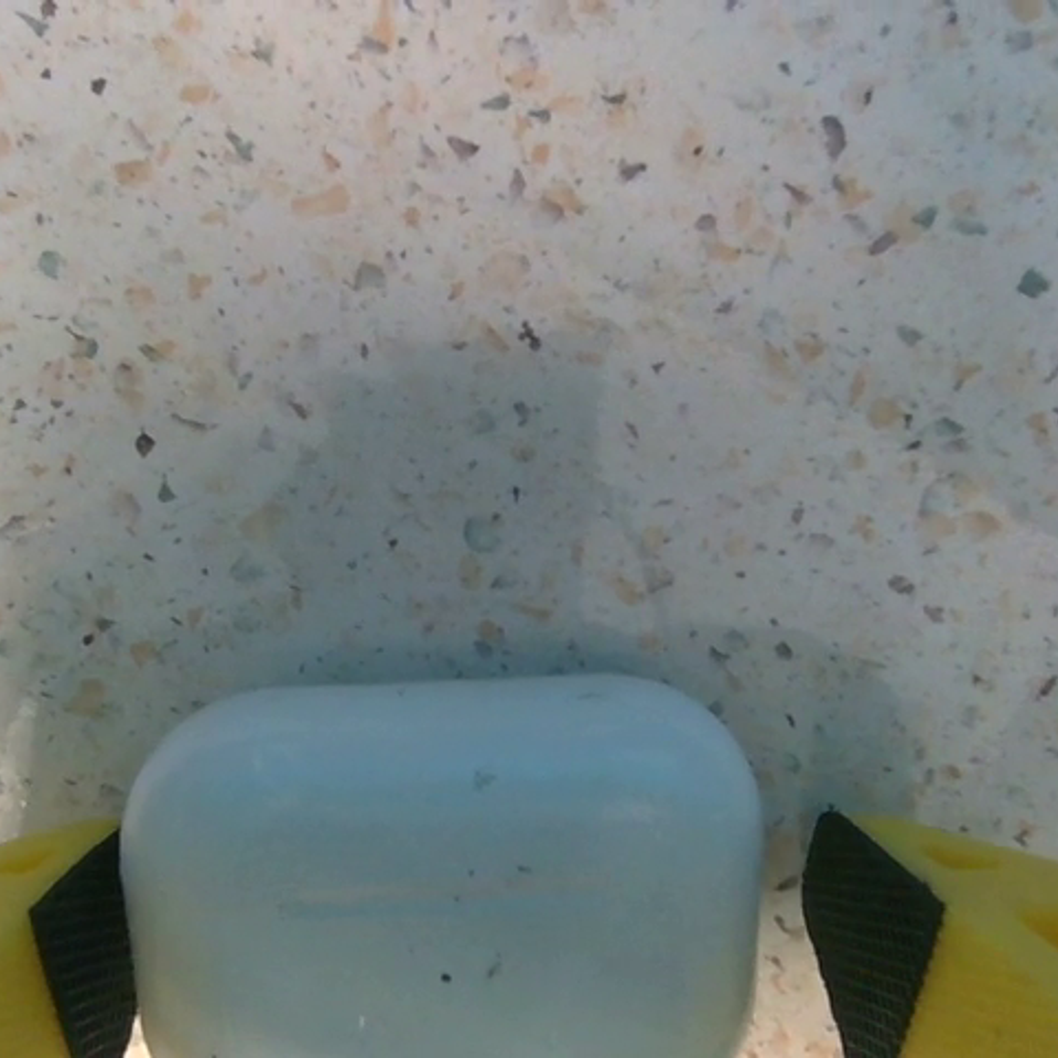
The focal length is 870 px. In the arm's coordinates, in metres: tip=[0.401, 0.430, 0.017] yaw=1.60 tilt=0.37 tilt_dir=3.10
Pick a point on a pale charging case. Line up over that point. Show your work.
Pale charging case: pixel (444, 871)
Going straight down, the gripper lands at: (481, 858)
Error right in the image ≈ -0.004 m
Error up in the image ≈ 0.007 m
Image right, in the arm's axes = (cos(yaw), sin(yaw)) = (cos(1.60), sin(1.60)) = (-0.029, 1.000)
Image up, in the arm's axes = (-sin(yaw), cos(yaw)) = (-1.000, -0.029)
Move = error right · image right + error up · image up = -0.004 · (-0.029, 1.000) + 0.007 · (-1.000, -0.029) = (-0.007, -0.004) m
New position = tip + move = (0.401, 0.430) + (-0.007, -0.004) = (0.394, 0.426) m
Distance to move = √((-0.007)² + (-0.004)²) = 0.008 m
Lined up before the move (within 0.02 m)? 0.008 < 0.02, so yes
